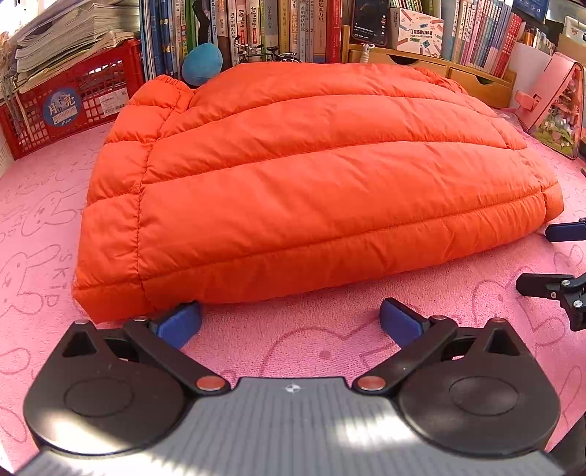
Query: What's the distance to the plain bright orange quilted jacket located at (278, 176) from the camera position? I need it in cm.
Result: 14.8 cm.
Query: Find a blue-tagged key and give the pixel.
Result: Blue-tagged key not visible.
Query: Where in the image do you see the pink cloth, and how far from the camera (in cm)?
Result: (300, 344), 15.1 cm
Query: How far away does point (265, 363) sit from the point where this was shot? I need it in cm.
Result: 14.3 cm.
